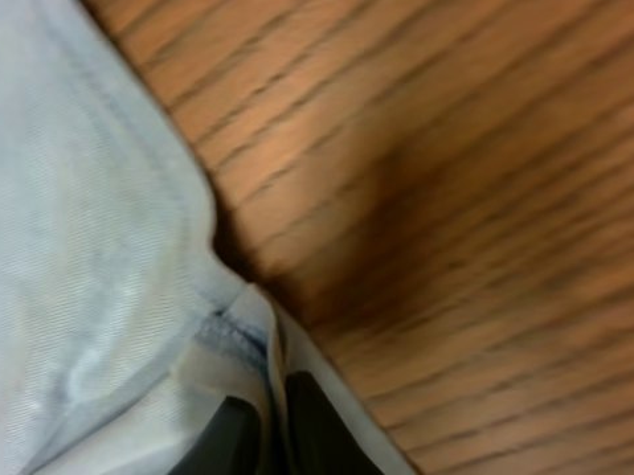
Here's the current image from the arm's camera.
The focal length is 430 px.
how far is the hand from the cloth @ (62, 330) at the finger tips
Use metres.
0.069 metres

